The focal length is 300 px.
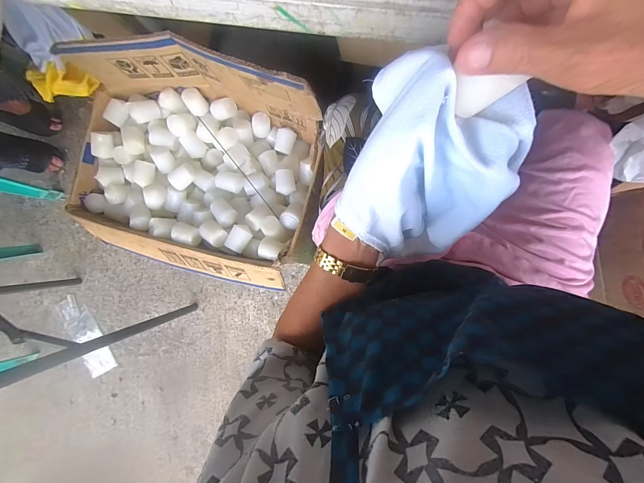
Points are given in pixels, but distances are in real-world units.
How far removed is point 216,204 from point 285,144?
17.9 centimetres

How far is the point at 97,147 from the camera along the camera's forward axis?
572 mm

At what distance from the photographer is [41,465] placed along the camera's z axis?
1.234 meters

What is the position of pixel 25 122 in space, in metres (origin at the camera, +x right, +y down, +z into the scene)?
(-0.973, -0.392, 0.976)

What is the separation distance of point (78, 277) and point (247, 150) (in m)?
0.977

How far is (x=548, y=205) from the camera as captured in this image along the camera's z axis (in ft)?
1.260

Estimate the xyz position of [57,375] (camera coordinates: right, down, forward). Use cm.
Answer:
(-102.4, 51.9, 115.5)

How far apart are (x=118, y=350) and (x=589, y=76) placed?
54.20 inches

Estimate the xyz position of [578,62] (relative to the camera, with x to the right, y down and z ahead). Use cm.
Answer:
(11.6, -8.1, 13.5)

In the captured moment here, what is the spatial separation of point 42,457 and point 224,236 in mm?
1513

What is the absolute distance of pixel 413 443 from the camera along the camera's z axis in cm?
13.9

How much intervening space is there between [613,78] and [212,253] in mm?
532

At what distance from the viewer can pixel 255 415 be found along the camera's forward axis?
0.696 ft

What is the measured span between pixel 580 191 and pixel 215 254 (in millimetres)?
550

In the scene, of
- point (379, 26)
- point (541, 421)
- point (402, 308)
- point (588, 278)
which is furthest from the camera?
point (588, 278)

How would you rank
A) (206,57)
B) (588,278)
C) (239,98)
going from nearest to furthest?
(588,278)
(206,57)
(239,98)

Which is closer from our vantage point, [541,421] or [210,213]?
[541,421]

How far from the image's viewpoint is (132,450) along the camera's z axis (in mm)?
1152

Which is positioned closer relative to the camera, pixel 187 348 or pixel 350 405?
pixel 350 405

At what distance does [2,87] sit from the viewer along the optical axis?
87.3cm

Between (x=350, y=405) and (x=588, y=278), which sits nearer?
(x=350, y=405)

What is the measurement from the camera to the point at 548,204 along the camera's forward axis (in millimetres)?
385

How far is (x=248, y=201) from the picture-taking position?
591 millimetres
